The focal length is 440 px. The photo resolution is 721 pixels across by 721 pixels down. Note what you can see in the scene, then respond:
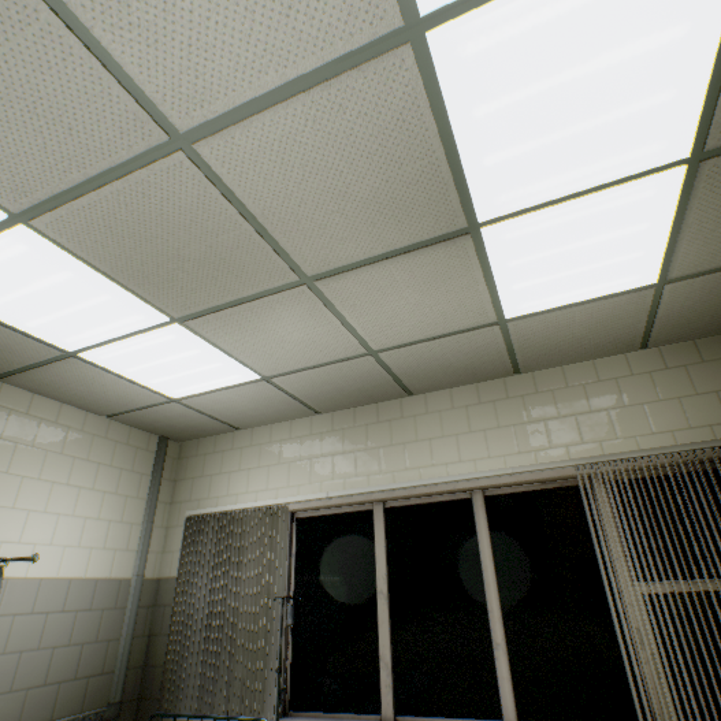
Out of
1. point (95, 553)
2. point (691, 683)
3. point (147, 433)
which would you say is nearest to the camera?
point (691, 683)

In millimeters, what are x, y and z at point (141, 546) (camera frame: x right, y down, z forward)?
(-2179, 1866, 4467)

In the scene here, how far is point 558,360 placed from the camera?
3.64 meters

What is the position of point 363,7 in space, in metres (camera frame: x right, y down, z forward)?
(0.01, -1.13, 1.41)

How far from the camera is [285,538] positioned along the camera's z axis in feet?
13.5

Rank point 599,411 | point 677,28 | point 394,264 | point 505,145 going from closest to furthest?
point 677,28
point 505,145
point 394,264
point 599,411

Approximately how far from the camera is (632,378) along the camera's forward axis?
137 inches

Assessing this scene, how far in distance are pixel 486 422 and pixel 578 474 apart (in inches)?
33.7

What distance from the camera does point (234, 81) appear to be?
1.61m

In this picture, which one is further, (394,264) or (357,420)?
(357,420)

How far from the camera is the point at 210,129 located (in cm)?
179

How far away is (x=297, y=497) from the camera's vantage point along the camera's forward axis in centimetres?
419

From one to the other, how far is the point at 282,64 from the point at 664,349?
349cm

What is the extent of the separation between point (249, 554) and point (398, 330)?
260 cm

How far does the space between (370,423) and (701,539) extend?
2.69 metres

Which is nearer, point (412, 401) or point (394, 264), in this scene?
point (394, 264)

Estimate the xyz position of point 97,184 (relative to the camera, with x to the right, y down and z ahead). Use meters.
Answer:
(-1.17, -0.79, 2.01)

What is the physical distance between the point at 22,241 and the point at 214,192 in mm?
1088

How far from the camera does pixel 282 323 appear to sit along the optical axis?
3.03 meters

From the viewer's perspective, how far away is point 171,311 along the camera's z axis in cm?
287

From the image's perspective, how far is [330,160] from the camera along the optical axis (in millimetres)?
1904

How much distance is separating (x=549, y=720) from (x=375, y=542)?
5.72 ft

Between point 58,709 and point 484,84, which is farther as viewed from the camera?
point 58,709
